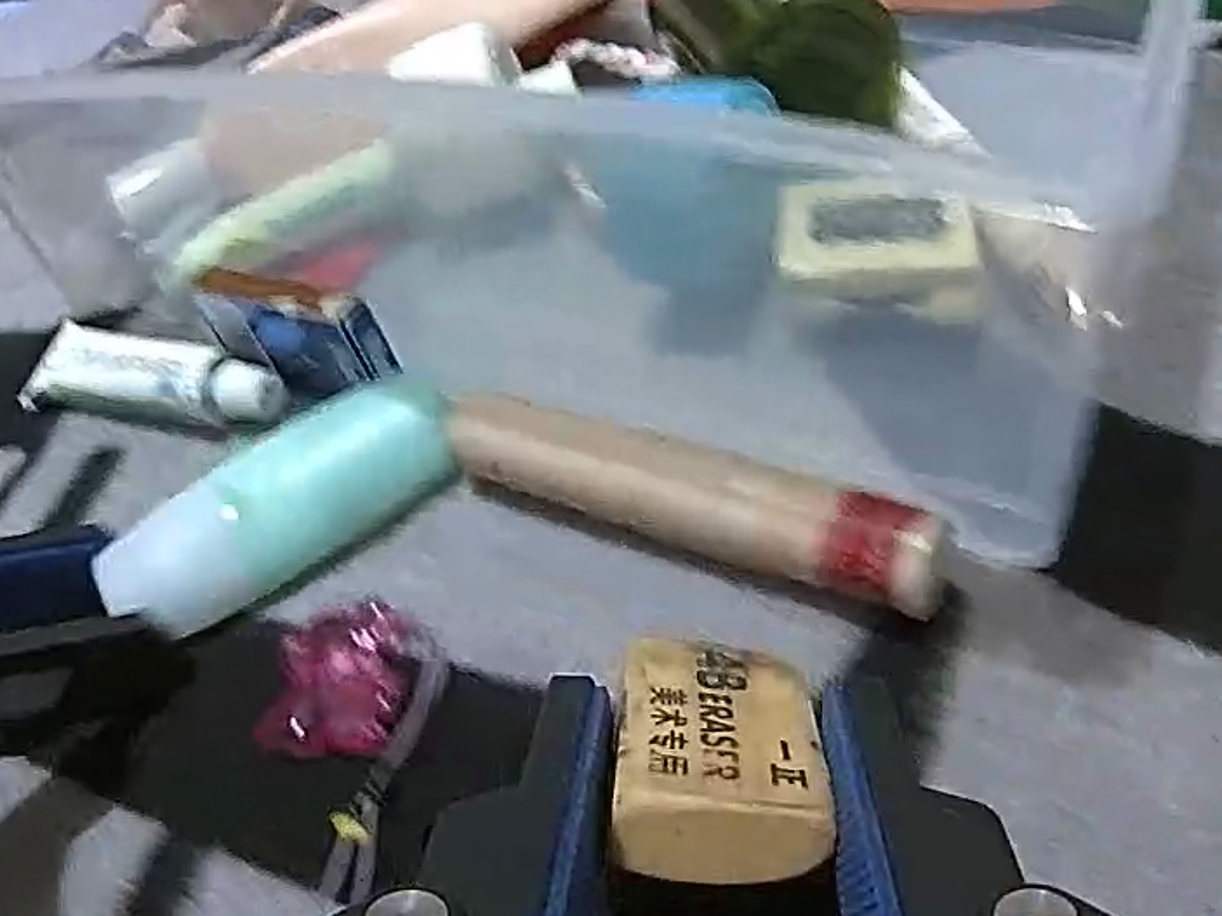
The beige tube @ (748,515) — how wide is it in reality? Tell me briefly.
The breadth of the beige tube @ (748,515) is about 0.016 m.
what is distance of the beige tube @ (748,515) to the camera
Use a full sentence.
As far as I can tell, the beige tube @ (748,515) is 0.153 m from the camera.
